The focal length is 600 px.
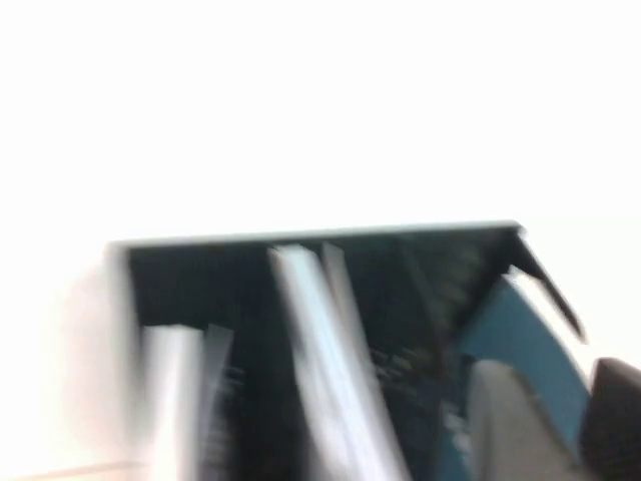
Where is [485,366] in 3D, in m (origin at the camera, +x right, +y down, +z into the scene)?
(0.030, 0.021, 0.108)

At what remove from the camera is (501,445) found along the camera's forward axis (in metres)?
0.08

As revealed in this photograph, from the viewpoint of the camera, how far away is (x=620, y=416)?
3.98 inches

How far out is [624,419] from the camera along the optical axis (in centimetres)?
10.0

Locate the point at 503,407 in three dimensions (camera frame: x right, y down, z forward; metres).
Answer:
(0.028, 0.024, 0.091)

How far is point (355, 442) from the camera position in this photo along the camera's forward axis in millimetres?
305

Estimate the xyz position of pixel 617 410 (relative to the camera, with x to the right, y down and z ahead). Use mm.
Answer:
(50, 27, 102)

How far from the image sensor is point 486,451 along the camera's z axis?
0.10m

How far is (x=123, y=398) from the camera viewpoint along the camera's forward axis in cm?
48.9

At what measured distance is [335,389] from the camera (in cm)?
32.2

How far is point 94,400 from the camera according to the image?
1.580 feet

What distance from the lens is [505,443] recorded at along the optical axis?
82 mm
